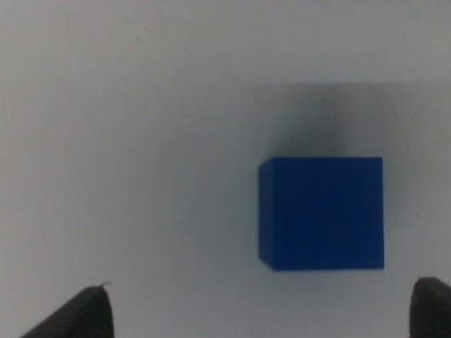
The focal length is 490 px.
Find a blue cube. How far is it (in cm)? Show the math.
Location: (320, 192)
Opposite edges: (321, 157), (321, 269)
Size in pixels = 269 - 157 = 112 px
Physical size ≈ 4.9 cm
Depth = focal length · physical size / size in pixels = 490 · 4.9 / 112 = 21.4 cm
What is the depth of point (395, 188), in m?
0.268
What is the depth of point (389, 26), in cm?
27.2
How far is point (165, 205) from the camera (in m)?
0.255
